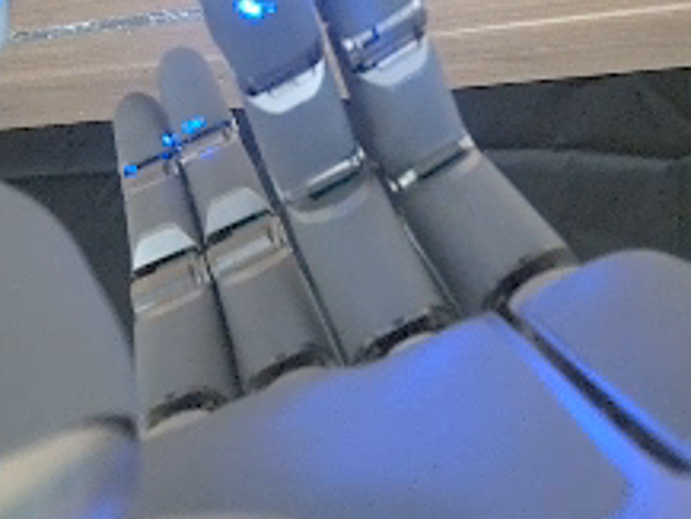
Input: What's the range from the camera to the spot at (603, 36)? Tell me briefly.
Output: Maybe 524 mm.
Input: Distance of the spot at (679, 125) from the lens? Tell me briefly.
Output: Approximately 633 mm.
Input: Can you tell how far the spot at (679, 214) is from the camera? Tell me briefly.
Output: About 632 mm from the camera.
Input: How far off is the spot at (587, 78) from whoever took this picture? Tell me briefly.
Output: Approximately 643 mm.
Input: Along the viewing direction, how far away is the spot at (30, 176)? Tell me briefly.
Output: Approximately 725 mm.
